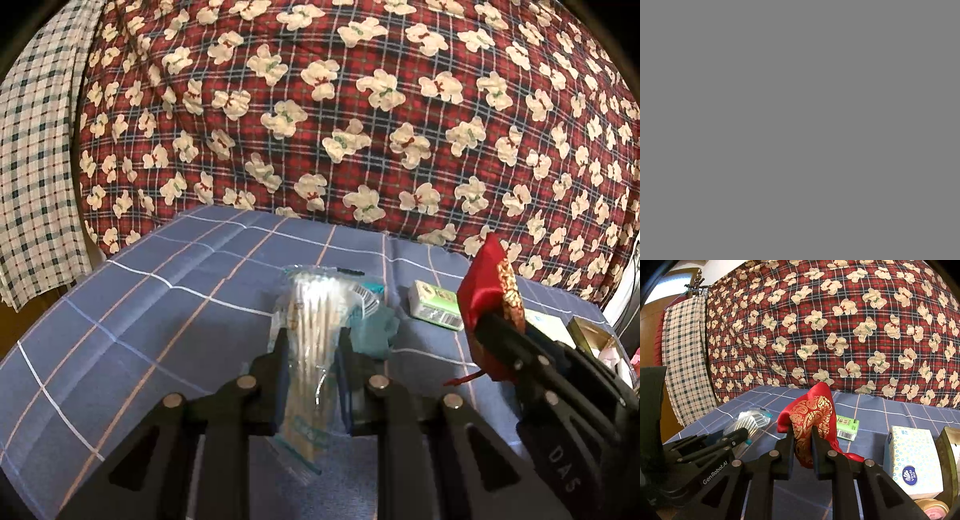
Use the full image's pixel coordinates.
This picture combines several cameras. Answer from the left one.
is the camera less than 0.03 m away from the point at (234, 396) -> No.
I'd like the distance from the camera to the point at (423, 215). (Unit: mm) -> Around 394 mm.
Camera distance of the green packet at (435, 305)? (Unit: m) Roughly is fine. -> Around 0.23 m.
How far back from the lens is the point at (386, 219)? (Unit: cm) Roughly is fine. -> Around 42 cm.
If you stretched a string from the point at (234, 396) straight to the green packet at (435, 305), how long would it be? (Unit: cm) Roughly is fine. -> Around 22 cm.
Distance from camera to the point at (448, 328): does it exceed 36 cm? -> No.
